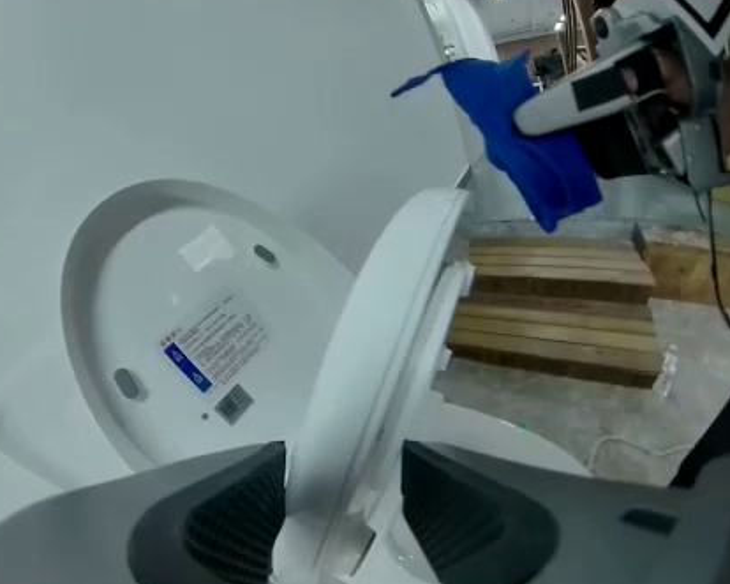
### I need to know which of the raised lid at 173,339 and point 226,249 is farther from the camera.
point 226,249

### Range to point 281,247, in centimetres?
41.4 centimetres

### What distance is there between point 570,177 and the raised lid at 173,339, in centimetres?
42.1 centimetres

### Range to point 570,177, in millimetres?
141 millimetres

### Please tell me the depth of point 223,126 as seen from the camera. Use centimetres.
45.9 centimetres

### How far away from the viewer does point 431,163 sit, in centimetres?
132.9 centimetres

